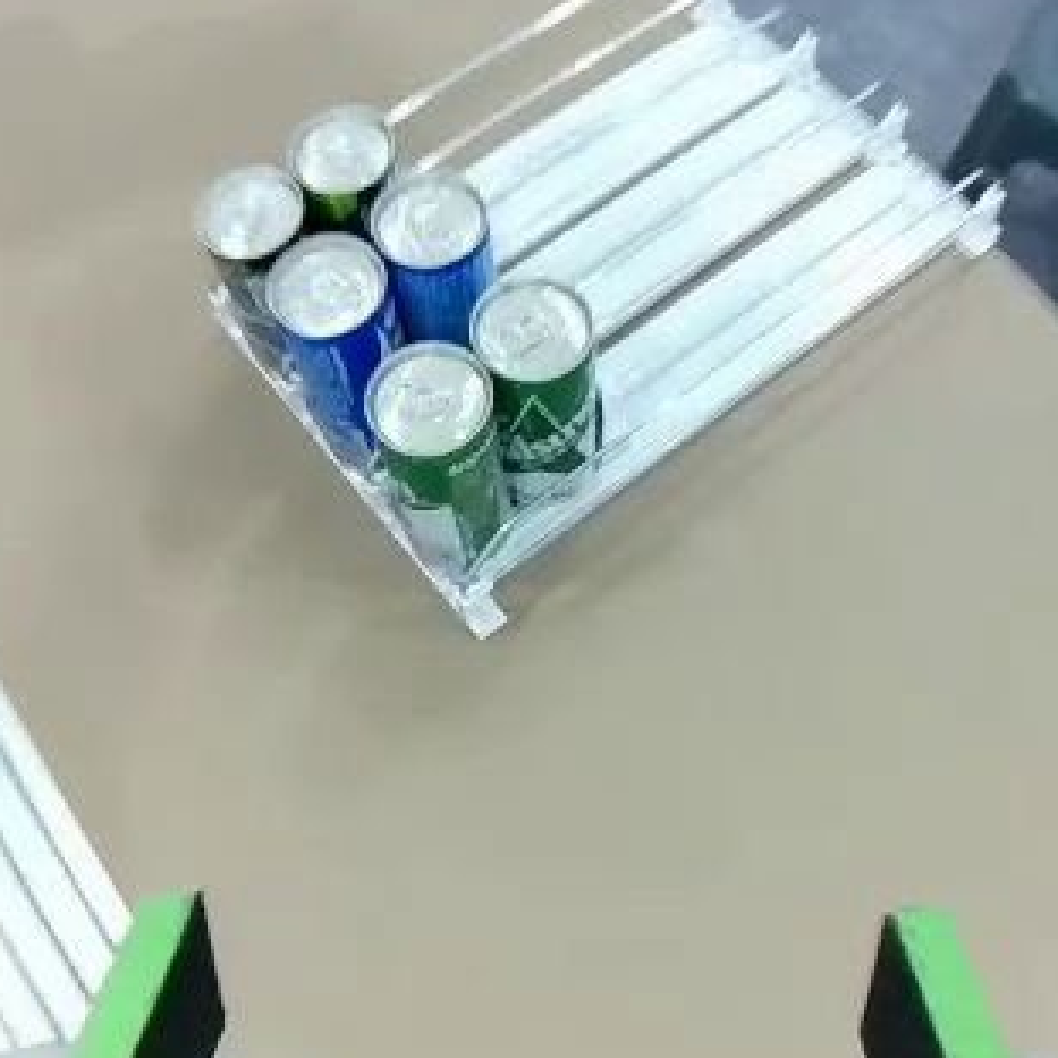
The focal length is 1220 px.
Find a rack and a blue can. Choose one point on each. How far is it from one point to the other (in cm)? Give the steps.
Rack: pixel (729, 202), depth ≈ 66.9 cm
Blue can: pixel (426, 219), depth ≈ 51.5 cm
Gap in the image plane ≈ 17.2 cm
Depth gap = 66.9 - 51.5 = 15.4 cm
Straight-line distance = √(gap in the image plane² + depth gap²) = √(17.2² + 15.4²) = 23.1 cm
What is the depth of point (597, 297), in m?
0.652
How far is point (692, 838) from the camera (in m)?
0.561
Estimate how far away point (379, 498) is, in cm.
61.8
